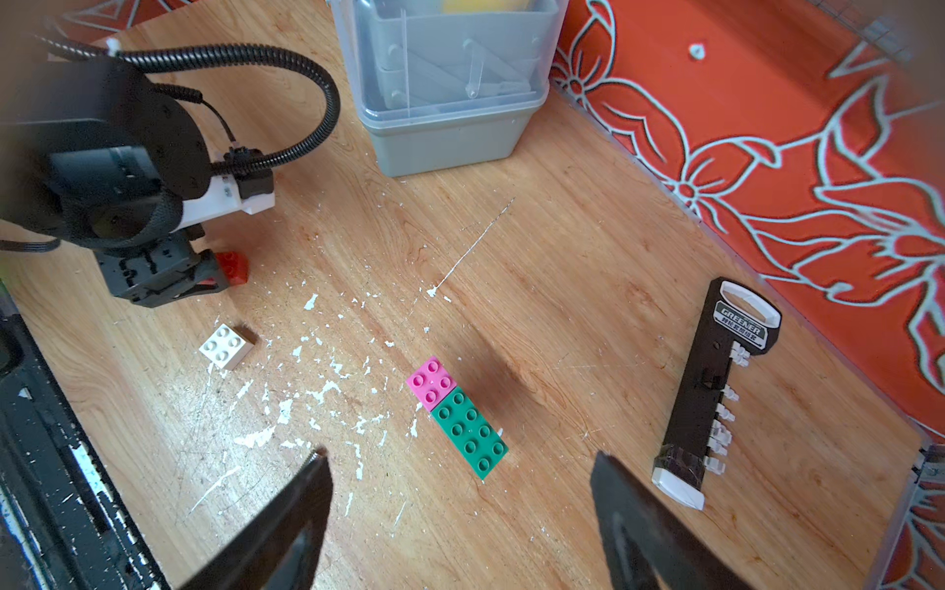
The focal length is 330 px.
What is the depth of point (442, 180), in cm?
45.9
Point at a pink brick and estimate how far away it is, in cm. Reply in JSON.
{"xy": [431, 382], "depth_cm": 28.0}
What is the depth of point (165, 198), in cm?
20.7
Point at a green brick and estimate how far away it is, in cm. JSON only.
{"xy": [457, 416], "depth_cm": 27.4}
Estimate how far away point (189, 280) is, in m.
0.291
